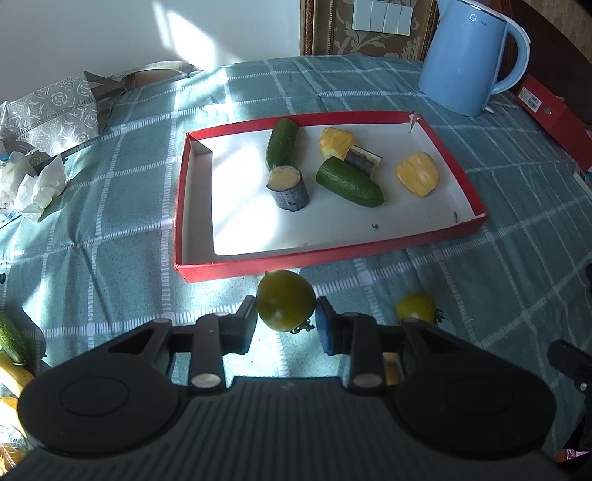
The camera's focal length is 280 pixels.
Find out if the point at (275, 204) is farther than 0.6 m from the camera no
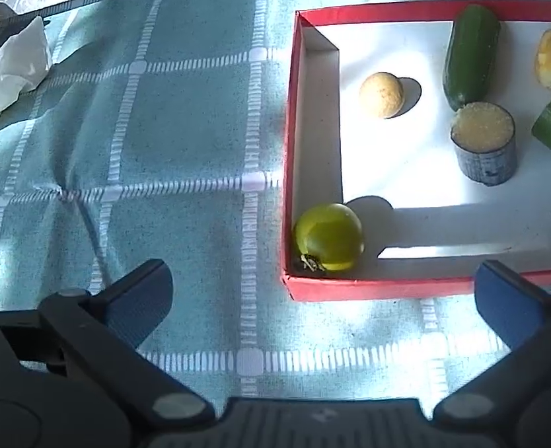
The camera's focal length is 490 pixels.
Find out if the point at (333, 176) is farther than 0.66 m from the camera no
